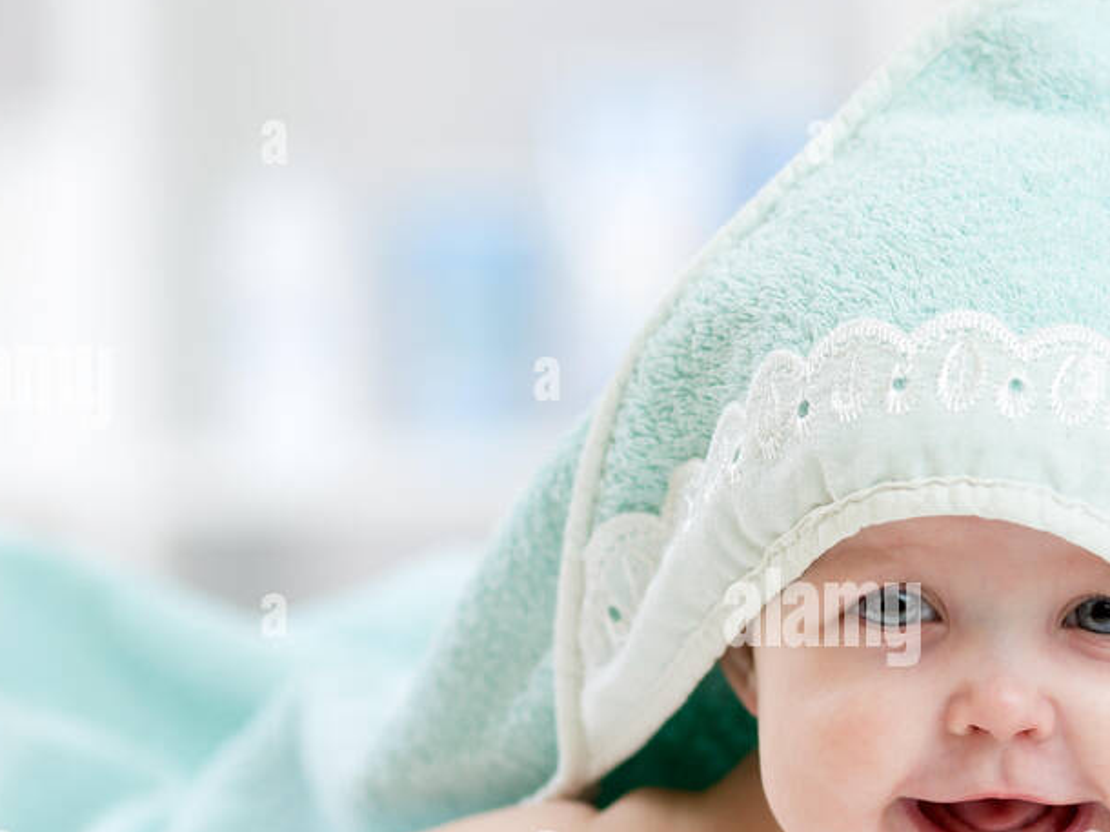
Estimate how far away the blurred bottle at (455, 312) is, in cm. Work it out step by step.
Endpoints: (465, 194), (465, 429)
Real size ≈ 23.8 cm
Size in pixels = 429 − 194 = 235 px
Focal length ≈ 2230 px
Depth = focal length × real size ÷ size in pixels = 2230 × 23.8 ÷ 235 = 225.8 cm
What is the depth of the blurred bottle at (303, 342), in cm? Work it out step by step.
Endpoints: (286, 169), (290, 478)
Real size ≈ 31.6 cm
Size in pixels = √((290 − 286)² + (478 − 169)²) = 309 px
Depth = focal length × real size ÷ size in pixels = 2230 × 31.6 ÷ 309 = 228.1 cm
